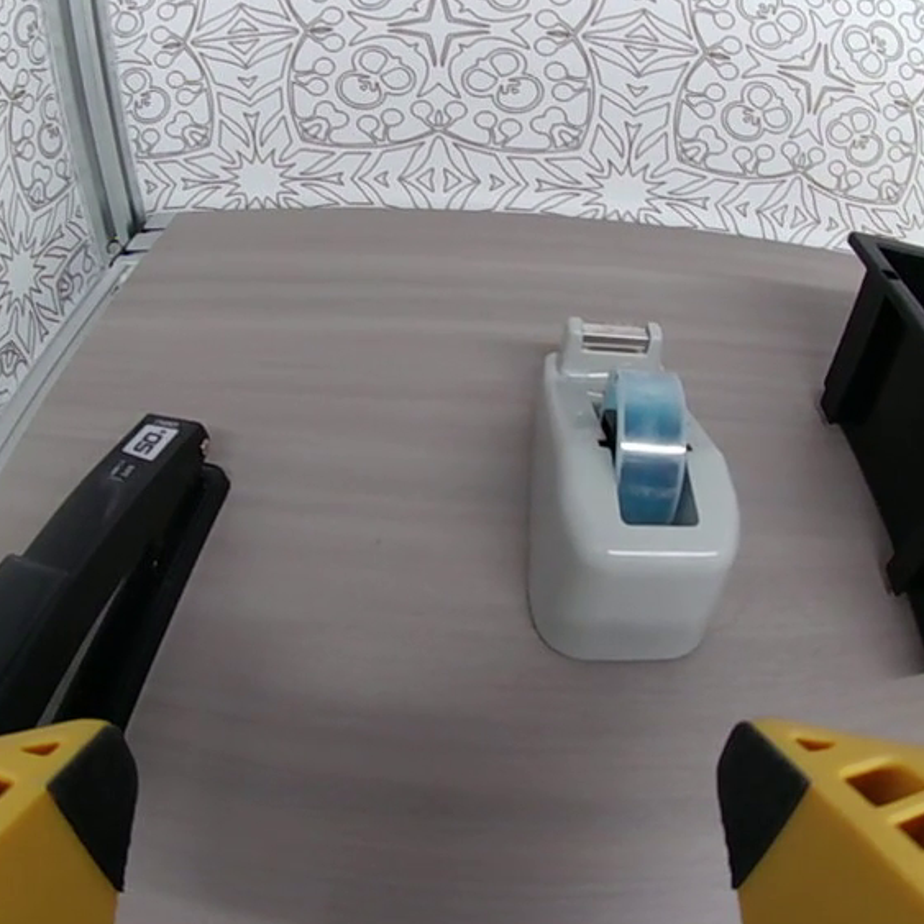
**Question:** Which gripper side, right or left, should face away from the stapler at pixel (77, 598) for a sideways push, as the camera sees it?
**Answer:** right

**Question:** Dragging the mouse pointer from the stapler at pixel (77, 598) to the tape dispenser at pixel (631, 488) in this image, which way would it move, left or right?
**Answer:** right

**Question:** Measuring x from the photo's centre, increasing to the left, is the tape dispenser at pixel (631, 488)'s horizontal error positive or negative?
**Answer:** negative

